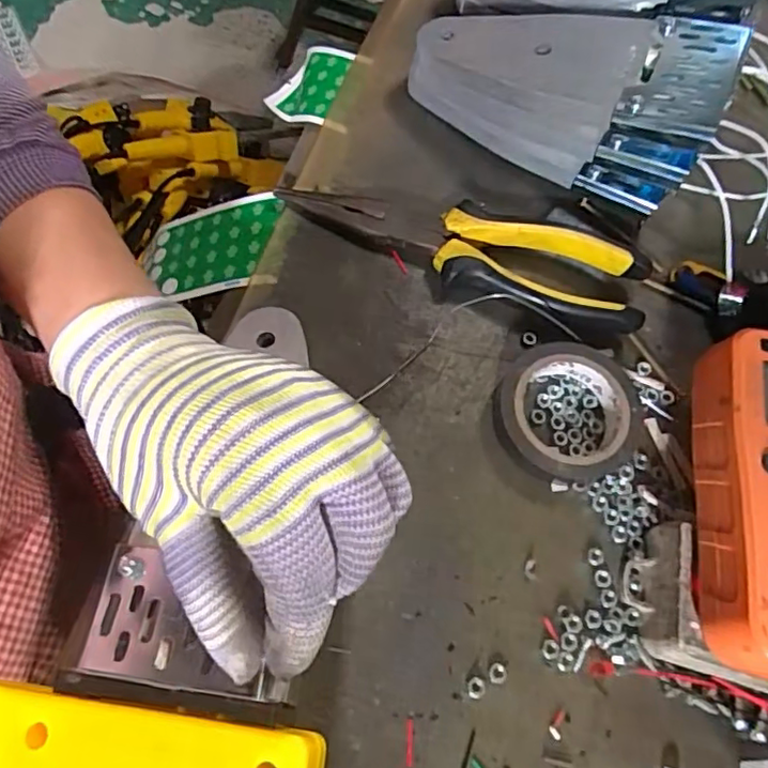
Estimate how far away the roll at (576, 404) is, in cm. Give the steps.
Edge pixels: (493, 415), (640, 415)
Actual size across the view ≈ 6.8 cm
Apparent size = 640 − 493 = 147 px
Focal length ≈ 620 px
Depth = focal length × actual size / apparent size = 620 × 6.8 / 147 = 28.7 cm
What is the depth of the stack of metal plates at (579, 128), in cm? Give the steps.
Edge pixels: (406, 85), (719, 124)
Actual size across the view ≈ 17.2 cm
Apparent size = √((719 − 406)² + (124 − 85)²) = 315 px
Depth = focal length × actual size / apparent size = 620 × 17.2 / 315 = 33.9 cm
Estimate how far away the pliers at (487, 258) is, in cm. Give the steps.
Edge pixels: (279, 197), (632, 303)
Actual size across the view ≈ 19.1 cm
Apparent size = √((632 − 279)² + (303 − 197)²) = 369 px
Depth = focal length × actual size / apparent size = 620 × 19.1 / 369 = 32.1 cm
